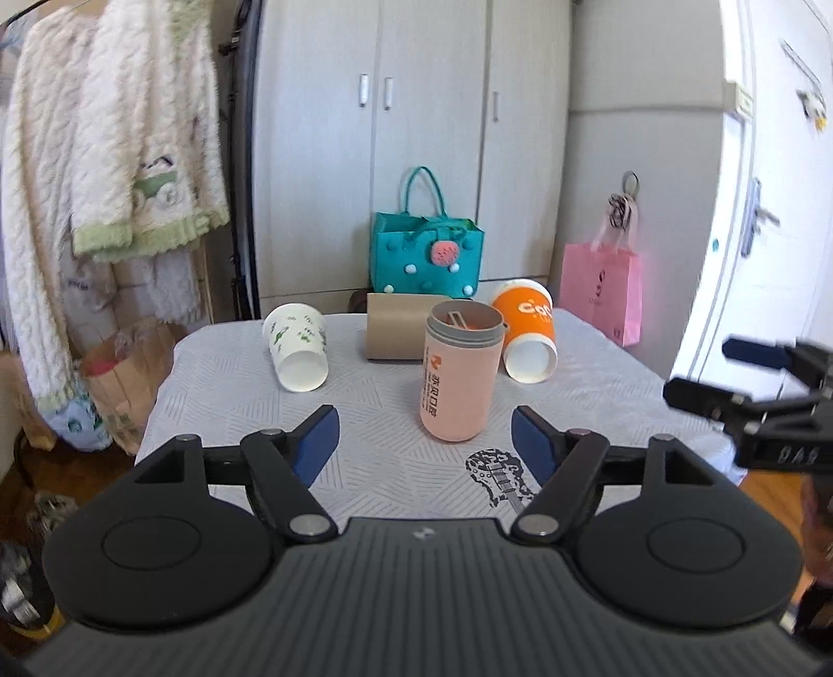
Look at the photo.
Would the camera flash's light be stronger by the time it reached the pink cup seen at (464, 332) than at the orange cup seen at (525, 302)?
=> Yes.
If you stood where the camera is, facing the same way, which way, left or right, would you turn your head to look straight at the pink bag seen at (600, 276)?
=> Right.
